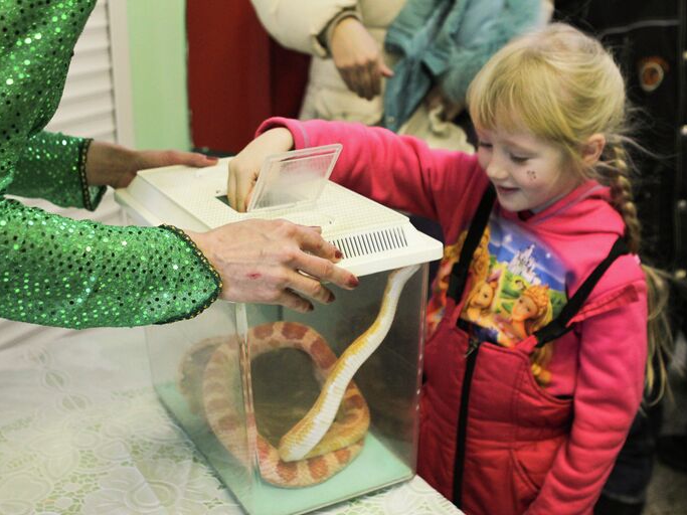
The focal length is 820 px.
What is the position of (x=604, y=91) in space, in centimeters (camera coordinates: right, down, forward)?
(36, -23, 114)

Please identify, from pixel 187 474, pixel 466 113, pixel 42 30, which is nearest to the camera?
pixel 42 30

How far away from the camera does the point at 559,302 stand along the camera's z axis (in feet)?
3.74

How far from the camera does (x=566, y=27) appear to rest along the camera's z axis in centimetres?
121

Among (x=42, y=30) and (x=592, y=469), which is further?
(x=592, y=469)

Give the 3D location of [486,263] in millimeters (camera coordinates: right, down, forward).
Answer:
(211, 8, 1210)

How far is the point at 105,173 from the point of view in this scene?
46.9 inches

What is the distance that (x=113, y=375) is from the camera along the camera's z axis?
4.18ft

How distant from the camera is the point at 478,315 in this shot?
3.90 ft

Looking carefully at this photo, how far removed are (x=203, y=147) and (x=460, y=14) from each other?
2.28ft

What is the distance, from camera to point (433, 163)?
1.26m

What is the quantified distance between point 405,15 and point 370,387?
0.76 metres

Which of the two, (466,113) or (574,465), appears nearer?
(574,465)

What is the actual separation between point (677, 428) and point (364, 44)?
153 cm

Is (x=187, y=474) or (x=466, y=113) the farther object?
(x=466, y=113)

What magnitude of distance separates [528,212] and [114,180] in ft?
1.99

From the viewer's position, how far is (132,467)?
1.05 metres

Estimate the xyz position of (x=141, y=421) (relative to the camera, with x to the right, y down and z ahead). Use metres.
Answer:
(-0.28, 0.23, 1.15)

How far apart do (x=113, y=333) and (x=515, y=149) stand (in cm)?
75

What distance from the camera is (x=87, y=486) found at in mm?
1017

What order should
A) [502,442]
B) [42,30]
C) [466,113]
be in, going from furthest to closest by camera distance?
1. [466,113]
2. [502,442]
3. [42,30]

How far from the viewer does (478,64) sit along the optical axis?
144 cm

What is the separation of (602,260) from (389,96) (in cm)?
56
